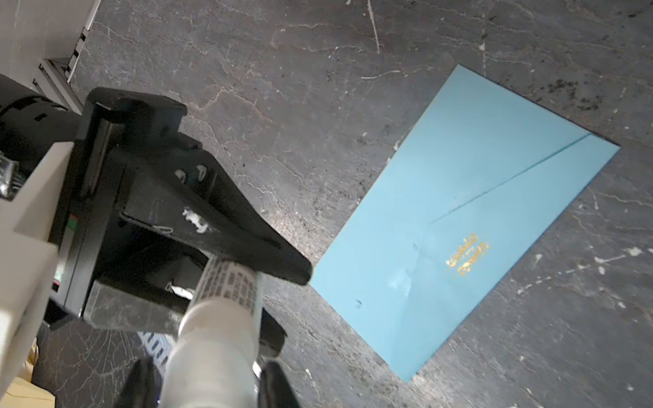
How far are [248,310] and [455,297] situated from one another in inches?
10.31

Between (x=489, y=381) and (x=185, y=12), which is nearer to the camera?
(x=489, y=381)

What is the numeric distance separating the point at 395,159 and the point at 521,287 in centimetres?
12.1

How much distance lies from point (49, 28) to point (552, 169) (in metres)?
0.688

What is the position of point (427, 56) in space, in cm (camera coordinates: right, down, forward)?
(7.9, -11.6, 35.5)

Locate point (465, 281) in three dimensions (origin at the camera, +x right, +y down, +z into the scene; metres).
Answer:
(0.098, 0.053, 0.357)

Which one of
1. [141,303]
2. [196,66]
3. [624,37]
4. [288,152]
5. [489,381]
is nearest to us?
[141,303]

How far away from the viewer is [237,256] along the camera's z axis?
151 mm

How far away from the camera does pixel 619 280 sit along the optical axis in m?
0.328

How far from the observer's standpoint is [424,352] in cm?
37.1

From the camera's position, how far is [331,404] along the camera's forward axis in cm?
40.6

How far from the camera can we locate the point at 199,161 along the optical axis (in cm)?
17.5

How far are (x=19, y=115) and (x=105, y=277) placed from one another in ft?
0.285

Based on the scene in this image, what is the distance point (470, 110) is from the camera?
34.6 centimetres

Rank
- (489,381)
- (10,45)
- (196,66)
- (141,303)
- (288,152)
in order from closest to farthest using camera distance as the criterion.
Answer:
(141,303) → (489,381) → (288,152) → (196,66) → (10,45)

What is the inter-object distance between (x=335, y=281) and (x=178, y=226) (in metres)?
0.264

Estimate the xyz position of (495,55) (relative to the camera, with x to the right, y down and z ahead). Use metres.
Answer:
(0.122, -0.108, 0.339)

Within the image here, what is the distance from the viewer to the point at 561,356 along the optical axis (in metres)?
0.342

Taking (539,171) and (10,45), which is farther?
(10,45)

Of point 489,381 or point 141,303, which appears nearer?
point 141,303

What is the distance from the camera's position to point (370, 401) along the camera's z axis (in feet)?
1.288

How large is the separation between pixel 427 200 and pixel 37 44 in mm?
636

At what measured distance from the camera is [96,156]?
0.141m
